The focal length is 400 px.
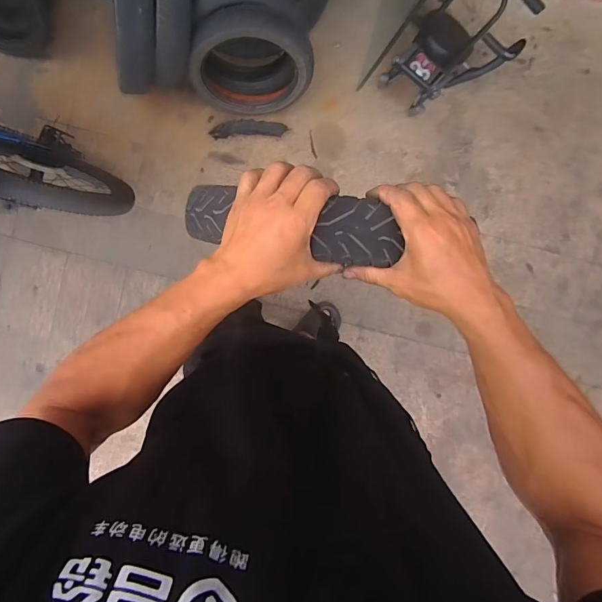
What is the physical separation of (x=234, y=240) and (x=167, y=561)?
0.783 feet

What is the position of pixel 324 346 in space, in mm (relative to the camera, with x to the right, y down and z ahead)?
(26, 56, 543)

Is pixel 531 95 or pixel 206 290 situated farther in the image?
pixel 531 95

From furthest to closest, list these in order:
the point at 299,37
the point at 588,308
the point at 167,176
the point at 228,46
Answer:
the point at 588,308 > the point at 167,176 > the point at 228,46 > the point at 299,37

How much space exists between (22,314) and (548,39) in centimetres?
181.1

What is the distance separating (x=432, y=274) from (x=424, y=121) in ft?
3.562

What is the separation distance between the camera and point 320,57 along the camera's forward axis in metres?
1.187

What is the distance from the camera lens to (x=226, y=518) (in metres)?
0.216

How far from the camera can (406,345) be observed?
4.494 ft

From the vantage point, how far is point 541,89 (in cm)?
129.5

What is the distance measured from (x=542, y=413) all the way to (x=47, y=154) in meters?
1.085

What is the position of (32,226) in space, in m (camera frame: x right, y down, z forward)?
(-0.849, -0.236, 1.159)

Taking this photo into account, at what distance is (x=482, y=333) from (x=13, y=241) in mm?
1353

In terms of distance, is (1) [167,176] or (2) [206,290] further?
(1) [167,176]

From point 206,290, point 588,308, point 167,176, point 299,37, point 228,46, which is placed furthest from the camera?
point 588,308

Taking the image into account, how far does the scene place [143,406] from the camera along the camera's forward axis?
0.362 metres

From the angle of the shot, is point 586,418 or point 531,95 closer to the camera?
point 586,418

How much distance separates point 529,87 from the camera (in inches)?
49.65

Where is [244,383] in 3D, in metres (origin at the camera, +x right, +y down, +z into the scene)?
(-0.055, 0.074, 0.377)

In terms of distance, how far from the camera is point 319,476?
0.271 meters

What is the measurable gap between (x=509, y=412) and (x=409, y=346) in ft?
3.363

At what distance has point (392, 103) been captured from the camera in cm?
125.7

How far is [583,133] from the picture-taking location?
51.78 inches
